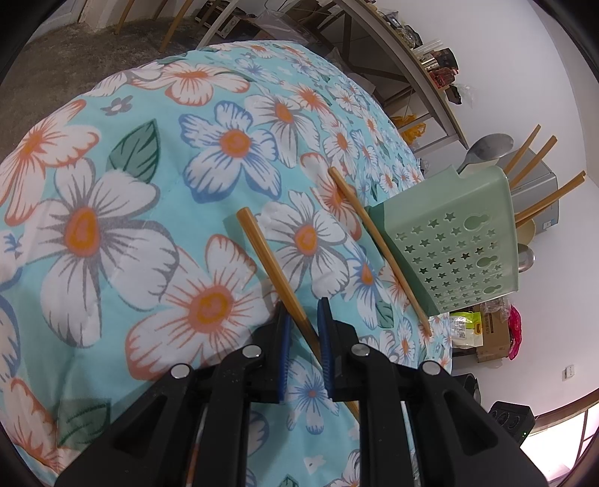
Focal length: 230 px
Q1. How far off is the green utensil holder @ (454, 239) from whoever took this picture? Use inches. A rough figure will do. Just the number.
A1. 7

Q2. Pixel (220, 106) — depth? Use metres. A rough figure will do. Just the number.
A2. 0.10

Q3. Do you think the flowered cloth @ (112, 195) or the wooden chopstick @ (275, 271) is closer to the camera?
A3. flowered cloth

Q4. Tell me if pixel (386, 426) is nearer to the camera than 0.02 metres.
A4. No

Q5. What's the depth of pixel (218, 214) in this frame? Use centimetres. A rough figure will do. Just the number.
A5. 9

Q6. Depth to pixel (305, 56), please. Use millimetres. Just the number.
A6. 275

